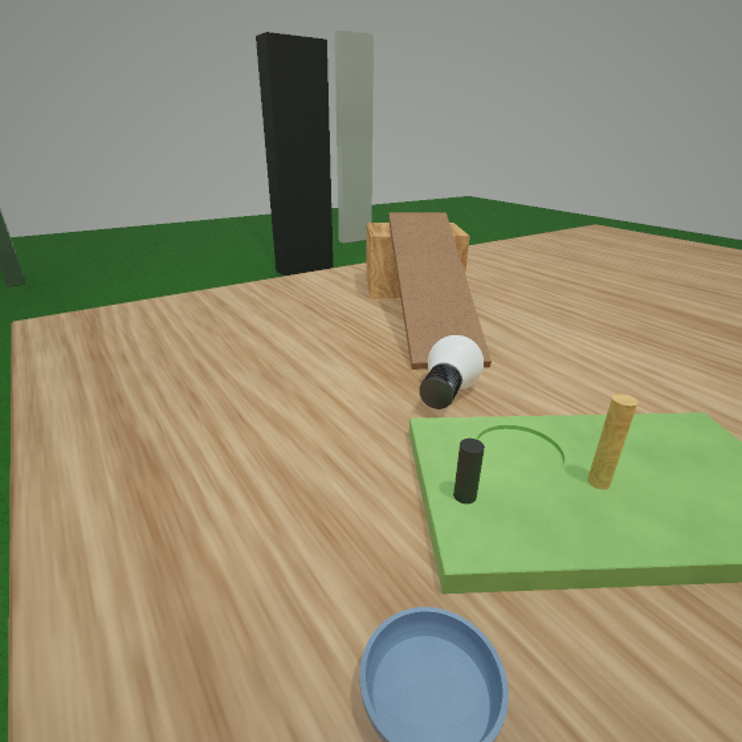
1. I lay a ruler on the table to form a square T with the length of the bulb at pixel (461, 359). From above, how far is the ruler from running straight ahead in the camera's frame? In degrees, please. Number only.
66
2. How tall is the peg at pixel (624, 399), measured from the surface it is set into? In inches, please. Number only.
2.1
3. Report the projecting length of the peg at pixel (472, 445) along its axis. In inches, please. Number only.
1.3
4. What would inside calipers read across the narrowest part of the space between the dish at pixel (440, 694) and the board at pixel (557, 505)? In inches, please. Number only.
0.7
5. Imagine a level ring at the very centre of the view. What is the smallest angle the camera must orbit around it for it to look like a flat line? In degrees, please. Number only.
28
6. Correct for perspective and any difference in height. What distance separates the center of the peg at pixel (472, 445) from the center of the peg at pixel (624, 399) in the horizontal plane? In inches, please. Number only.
3.1
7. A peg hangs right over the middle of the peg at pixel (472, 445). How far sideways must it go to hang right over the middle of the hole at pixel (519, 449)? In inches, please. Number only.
2.3
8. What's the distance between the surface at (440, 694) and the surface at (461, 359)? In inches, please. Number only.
8.7
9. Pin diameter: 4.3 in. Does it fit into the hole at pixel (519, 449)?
no
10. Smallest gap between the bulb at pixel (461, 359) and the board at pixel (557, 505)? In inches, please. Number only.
0.5
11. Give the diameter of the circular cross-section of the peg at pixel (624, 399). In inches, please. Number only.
0.5
